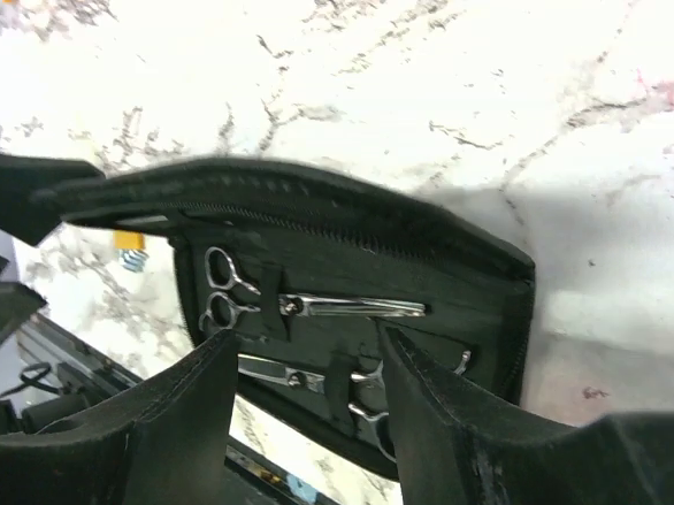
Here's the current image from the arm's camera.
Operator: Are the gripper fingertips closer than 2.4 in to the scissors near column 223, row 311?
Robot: no
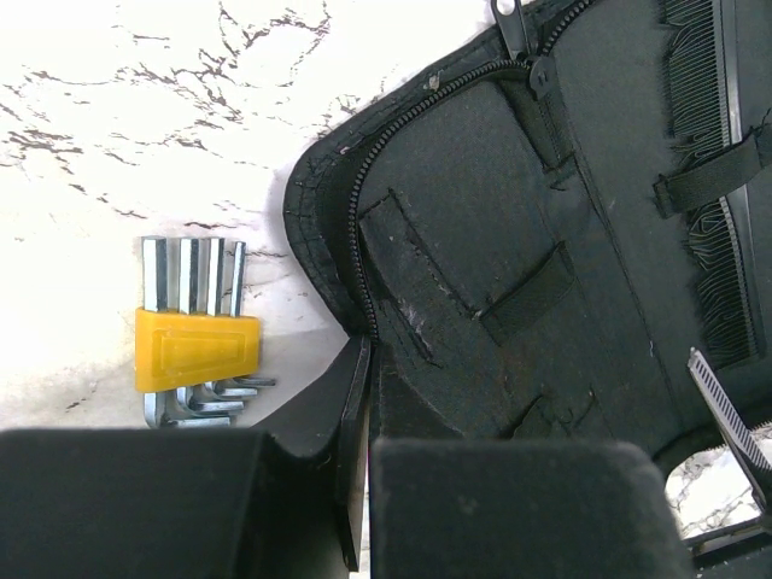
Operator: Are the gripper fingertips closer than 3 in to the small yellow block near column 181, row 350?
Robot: yes
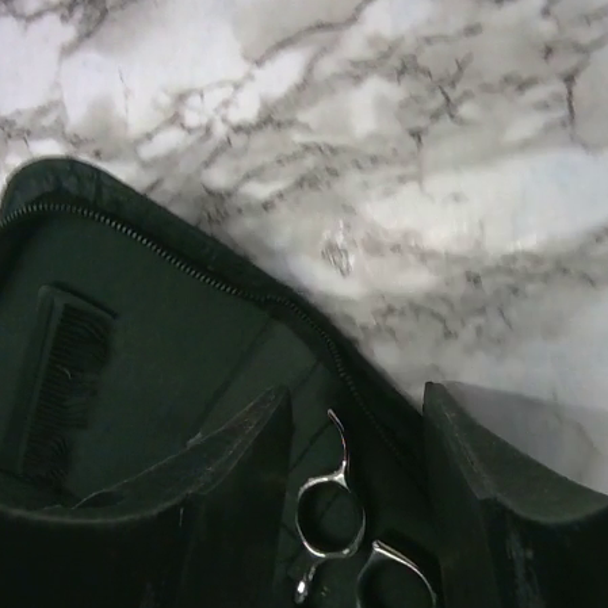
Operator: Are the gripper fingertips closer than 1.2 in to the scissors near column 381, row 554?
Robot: no
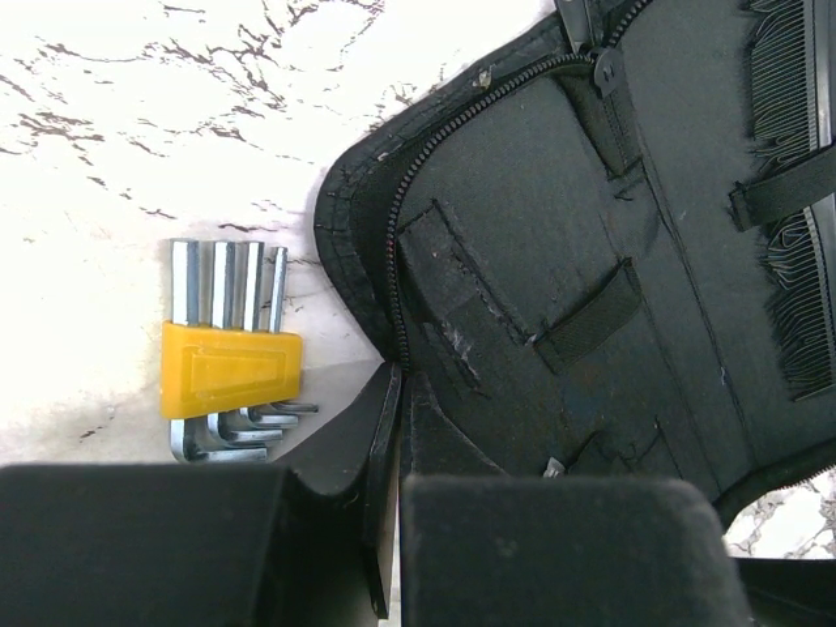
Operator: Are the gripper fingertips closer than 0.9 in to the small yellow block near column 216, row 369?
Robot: no
